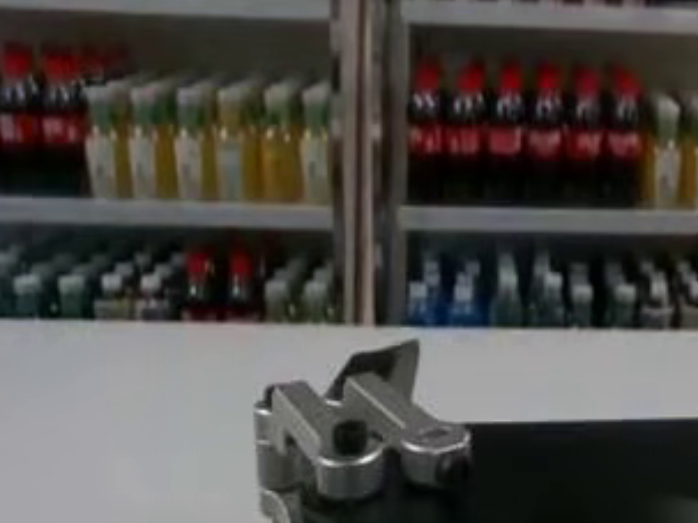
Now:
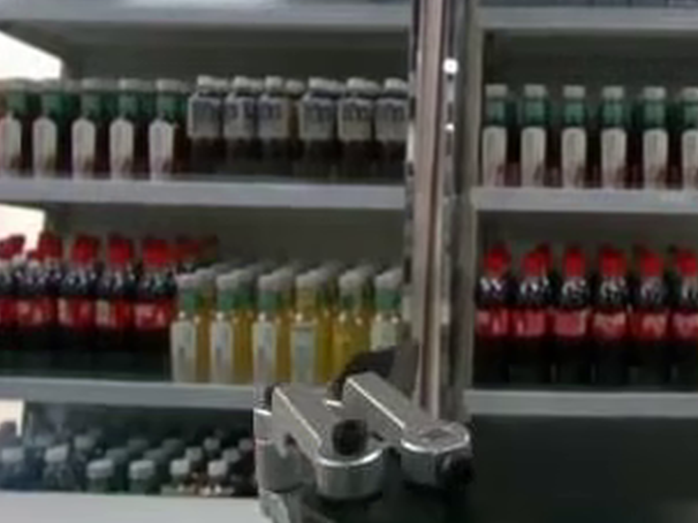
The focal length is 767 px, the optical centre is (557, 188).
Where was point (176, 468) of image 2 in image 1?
[107, 283]
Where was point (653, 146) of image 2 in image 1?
out of view
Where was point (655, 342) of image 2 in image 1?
[589, 160]
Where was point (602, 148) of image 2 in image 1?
out of view
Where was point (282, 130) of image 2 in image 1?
out of view
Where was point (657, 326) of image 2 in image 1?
[592, 144]
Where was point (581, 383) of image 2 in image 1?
[515, 200]
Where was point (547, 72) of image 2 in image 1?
out of view
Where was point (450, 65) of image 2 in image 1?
out of view
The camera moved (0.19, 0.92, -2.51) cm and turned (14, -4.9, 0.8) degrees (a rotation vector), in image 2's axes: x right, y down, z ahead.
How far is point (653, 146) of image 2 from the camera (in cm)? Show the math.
Match in image 1: out of view, so can't triangulate
Estimated depth ≈ 137.0 cm
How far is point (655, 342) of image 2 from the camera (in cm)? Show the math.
Match in image 1: (589, 160)
Lens distortion: small
Corrected for the turn = (589, 160) rotated by (-14, 4.9, -0.8) degrees = (658, 349)
Shift in y = 349 - 342 = 7 px, too small to triangulate
Estimated depth ≈ 133.6 cm
